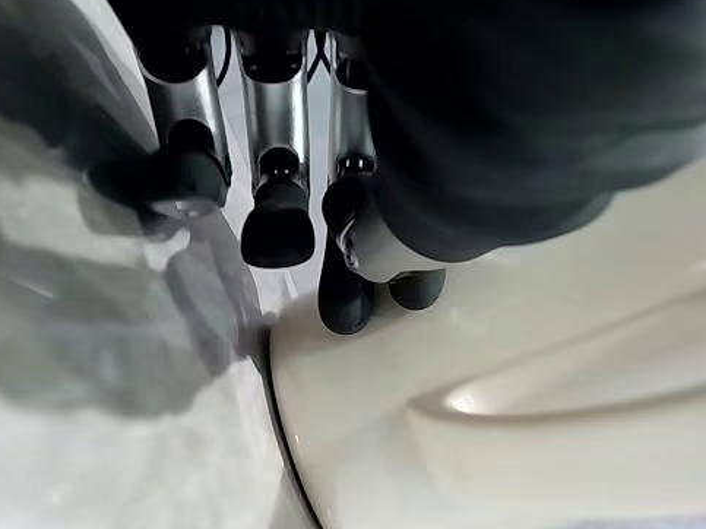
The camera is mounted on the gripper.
Does the point at x=262, y=167 or the point at x=13, y=155 sit farther from the camera?
the point at x=262, y=167
I'm wondering how far the point at x=453, y=209 is from the point at x=13, y=155.
3.2 inches
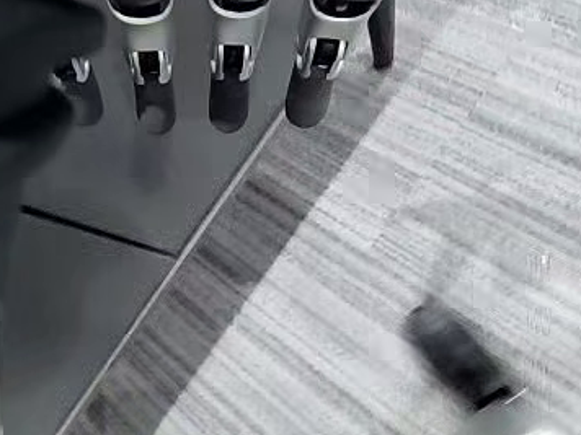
Does the point at x=77, y=373 or the point at x=274, y=419 sit farther from the camera?
the point at x=274, y=419
I'm wondering how far the point at x=304, y=385 is from the point at x=312, y=101.
20.5 inches
